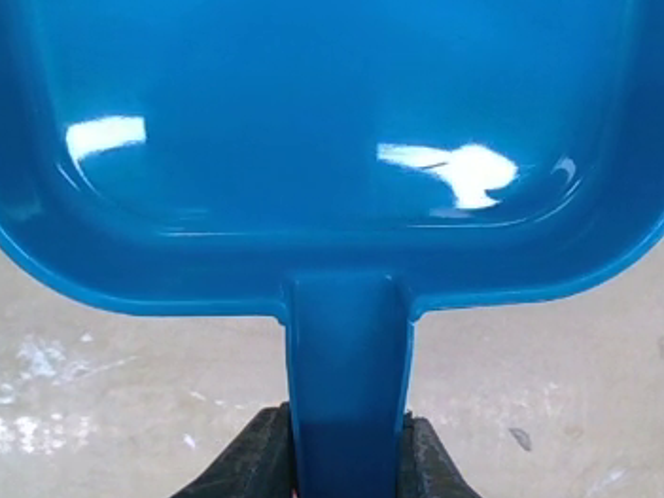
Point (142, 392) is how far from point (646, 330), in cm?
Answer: Looks like 22.6 centimetres.
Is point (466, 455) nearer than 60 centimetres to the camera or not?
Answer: yep
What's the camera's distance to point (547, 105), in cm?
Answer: 14.3 centimetres from the camera.
